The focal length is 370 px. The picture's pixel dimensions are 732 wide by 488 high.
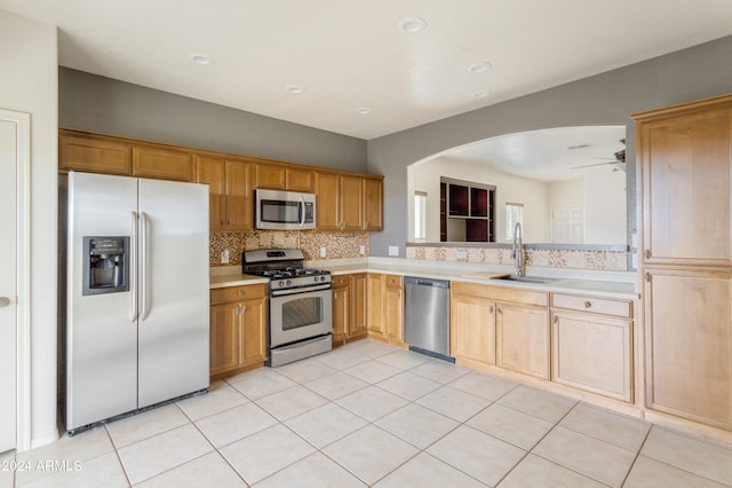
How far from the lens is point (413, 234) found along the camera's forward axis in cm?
501

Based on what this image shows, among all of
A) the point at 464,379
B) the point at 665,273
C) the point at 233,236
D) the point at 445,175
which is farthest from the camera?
the point at 445,175

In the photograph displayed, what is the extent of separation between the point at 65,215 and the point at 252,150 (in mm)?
1860

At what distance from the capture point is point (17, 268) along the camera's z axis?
2.24m

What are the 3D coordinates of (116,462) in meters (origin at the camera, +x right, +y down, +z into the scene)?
(-1.45, 1.26, 2.13)

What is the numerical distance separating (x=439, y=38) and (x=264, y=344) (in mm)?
3007

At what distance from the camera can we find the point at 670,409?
2463mm

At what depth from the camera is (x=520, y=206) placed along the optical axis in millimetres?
8258

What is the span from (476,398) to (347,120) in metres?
3.28

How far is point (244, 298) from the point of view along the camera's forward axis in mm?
3422

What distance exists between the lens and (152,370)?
2752mm

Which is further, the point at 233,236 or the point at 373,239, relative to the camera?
the point at 373,239

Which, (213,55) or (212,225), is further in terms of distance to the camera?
(212,225)

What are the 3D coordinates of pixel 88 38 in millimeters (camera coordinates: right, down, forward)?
(-1919, -1421, 2547)

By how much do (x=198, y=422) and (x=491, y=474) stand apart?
1.96 meters

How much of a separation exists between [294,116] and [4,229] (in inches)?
111

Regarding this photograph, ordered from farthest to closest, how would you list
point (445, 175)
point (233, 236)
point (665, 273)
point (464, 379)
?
point (445, 175) > point (233, 236) > point (464, 379) > point (665, 273)

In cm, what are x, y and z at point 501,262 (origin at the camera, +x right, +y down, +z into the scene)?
(146, 20, 397)

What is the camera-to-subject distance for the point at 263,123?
13.9 ft

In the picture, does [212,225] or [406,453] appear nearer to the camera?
[406,453]

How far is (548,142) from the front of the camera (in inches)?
215

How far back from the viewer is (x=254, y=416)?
2.67 meters

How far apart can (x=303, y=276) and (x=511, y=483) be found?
8.29ft
